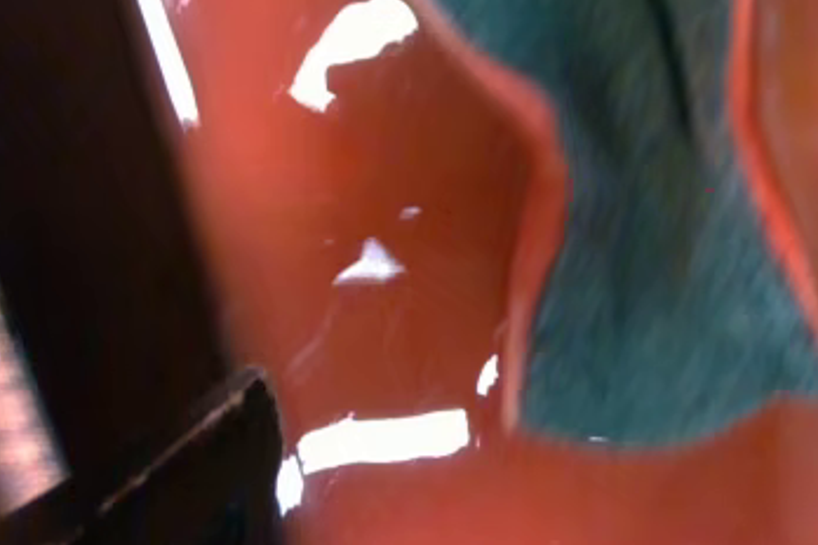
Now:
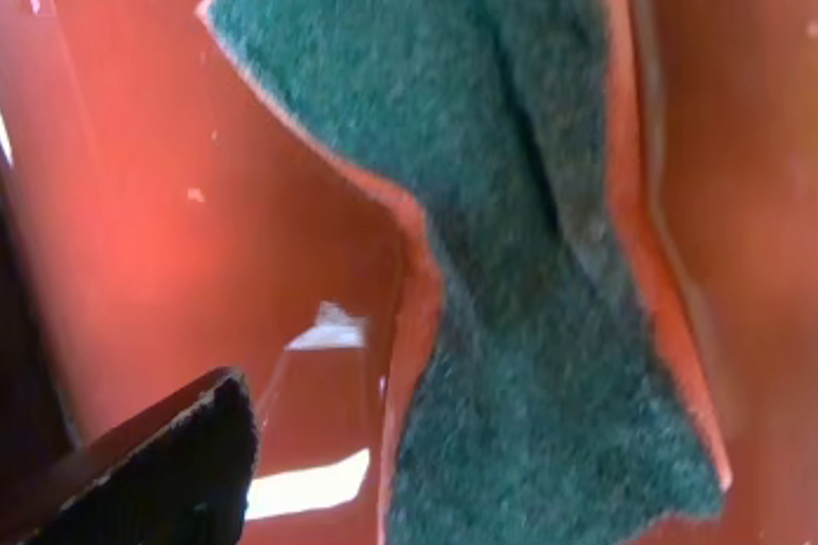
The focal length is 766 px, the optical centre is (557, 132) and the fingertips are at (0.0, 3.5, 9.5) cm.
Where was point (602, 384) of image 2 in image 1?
[725, 268]
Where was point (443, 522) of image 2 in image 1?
[579, 392]
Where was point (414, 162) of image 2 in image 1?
[561, 56]
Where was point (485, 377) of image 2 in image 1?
[625, 254]
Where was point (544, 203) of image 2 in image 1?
[677, 97]
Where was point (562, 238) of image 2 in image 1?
[693, 131]
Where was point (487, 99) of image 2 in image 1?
out of view
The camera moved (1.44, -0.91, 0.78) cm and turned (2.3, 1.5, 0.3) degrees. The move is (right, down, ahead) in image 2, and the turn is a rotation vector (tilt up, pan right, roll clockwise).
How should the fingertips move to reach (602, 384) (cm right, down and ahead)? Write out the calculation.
In image 1: (725, 268)
Lens distortion: small
With the camera's turn undone = (725, 268) rotated by (-2.3, -1.5, -0.3) degrees = (706, 298)
Parallax in x = 706 − 602 = 104 px
Pixels from centre = 706 − 557 = 149 px
Depth = (focal length × move right − pixels from centre × move ahead) ÷ parallax = (766 × 1.44 − 149 × 0.78) ÷ 104 = (1103.04 − 116.22) ÷ 104 = 986.82 ÷ 104 = 9.5 cm
Right of the camera = (x − centre x) × depth ÷ focal length = (602 − 557) × 9.5 ÷ 766 = 0.6 cm
Down from the camera = (y − centre y) × depth ÷ focal length = (384 − 132) × 9.5 ÷ 766 = 3.1 cm
From the fingertips = (right, down, depth) − fingertips = (0.6, 3.1, 9.5) − (0.0, 3.5, 9.5) = (0.6, -0.4, 0.0) cm
Between the fingers? yes
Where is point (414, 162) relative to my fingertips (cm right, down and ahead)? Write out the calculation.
In image 1: (561, 56)
Lens distortion: small
With the camera's turn undone = (561, 56) rotated by (-2.3, -1.5, -0.3) degrees = (541, 87)
Parallax in x = 541 − 414 = 127 px
Pixels from centre = 541 − 557 = -16 px
Depth = (focal length × move right − pixels from centre × move ahead) ÷ parallax = (766 × 1.44 − (-16) × 0.78) ÷ 127 = (1103.04 − (-12.48)) ÷ 127 = 1115.52 ÷ 127 = 8.8 cm
Right of the camera = (x − centre x) × depth ÷ focal length = (414 − 557) × 8.8 ÷ 766 = -1.6 cm
Down from the camera = (y − centre y) × depth ÷ focal length = (162 − 132) × 8.8 ÷ 766 = 0.3 cm
From the fingertips = (right, down, depth) − fingertips = (-1.6, 0.3, 8.8) − (0.0, 3.5, 9.5) = (-1.6, -3.2, -0.7) cm
Between the fingers? no
